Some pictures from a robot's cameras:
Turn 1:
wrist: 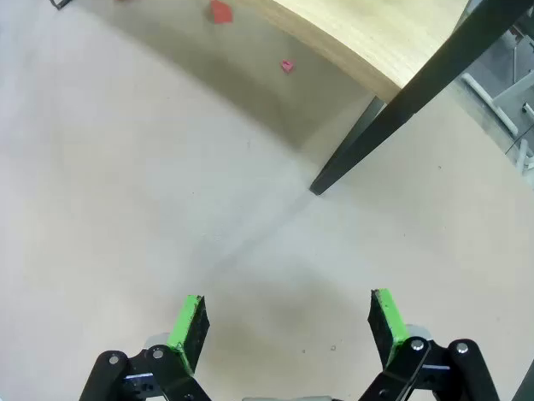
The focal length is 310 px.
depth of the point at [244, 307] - 244 millimeters
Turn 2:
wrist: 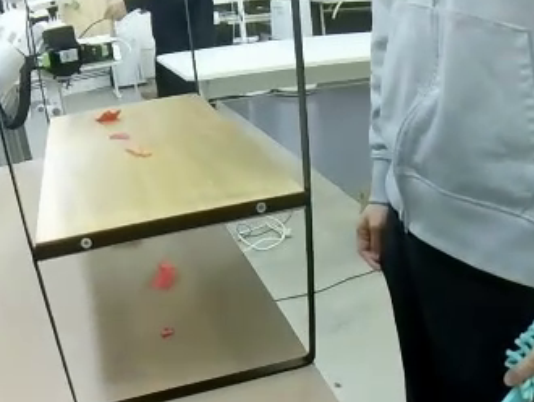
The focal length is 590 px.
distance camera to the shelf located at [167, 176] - 481 millimeters
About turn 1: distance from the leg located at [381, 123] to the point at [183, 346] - 124 millimeters
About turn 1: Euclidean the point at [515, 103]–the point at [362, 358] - 2003 millimeters
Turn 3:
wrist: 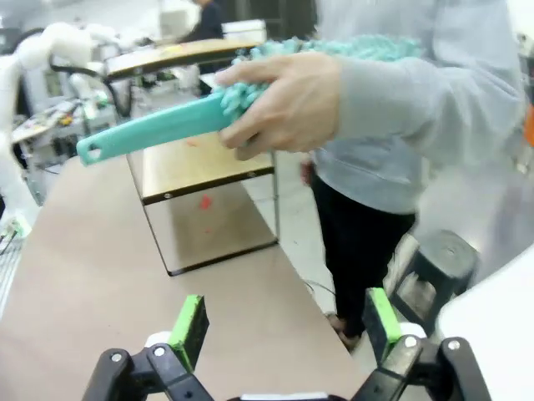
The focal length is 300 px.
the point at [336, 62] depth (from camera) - 246 millimeters
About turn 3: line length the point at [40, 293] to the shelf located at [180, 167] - 393 millimeters
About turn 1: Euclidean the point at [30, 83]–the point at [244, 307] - 336 millimeters
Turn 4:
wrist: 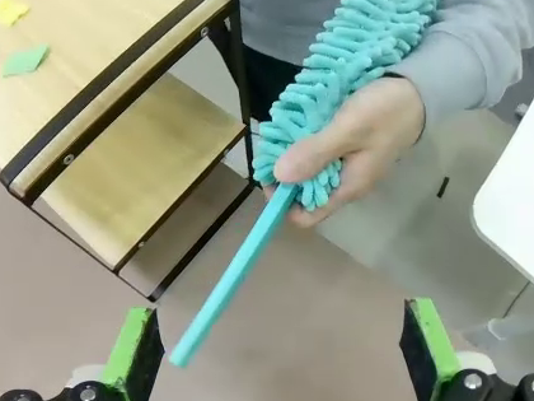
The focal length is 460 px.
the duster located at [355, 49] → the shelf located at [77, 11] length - 213 millimeters
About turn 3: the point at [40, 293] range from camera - 465 millimeters
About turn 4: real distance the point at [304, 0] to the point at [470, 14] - 299 millimeters
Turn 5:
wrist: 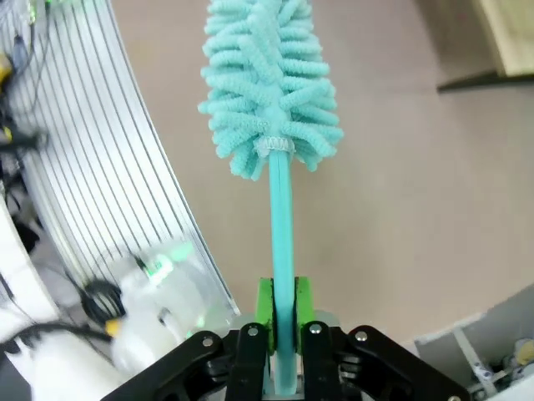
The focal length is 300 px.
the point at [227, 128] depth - 130 millimeters
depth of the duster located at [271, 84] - 125 millimeters
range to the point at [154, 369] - 86 millimeters
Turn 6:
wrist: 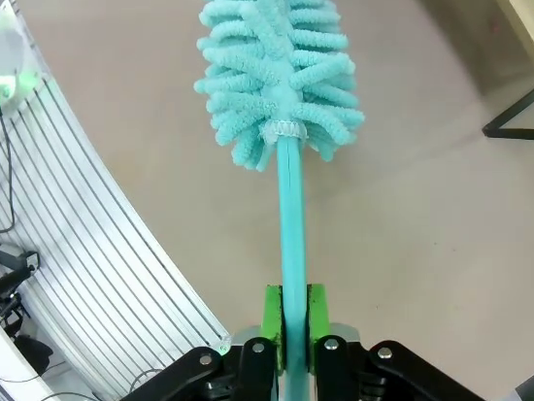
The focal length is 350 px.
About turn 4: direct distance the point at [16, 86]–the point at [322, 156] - 217 millimeters
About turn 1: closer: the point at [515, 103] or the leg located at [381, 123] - The leg located at [381, 123]
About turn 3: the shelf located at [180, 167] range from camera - 476 millimeters
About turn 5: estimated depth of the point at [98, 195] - 598 millimeters
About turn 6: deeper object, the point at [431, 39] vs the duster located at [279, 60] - The point at [431, 39]
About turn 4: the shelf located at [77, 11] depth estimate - 304 millimeters
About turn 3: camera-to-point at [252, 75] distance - 255 millimeters
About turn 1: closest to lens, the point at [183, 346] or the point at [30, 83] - The point at [183, 346]
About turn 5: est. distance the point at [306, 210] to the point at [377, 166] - 116 millimeters
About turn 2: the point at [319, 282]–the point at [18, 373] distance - 1842 millimeters
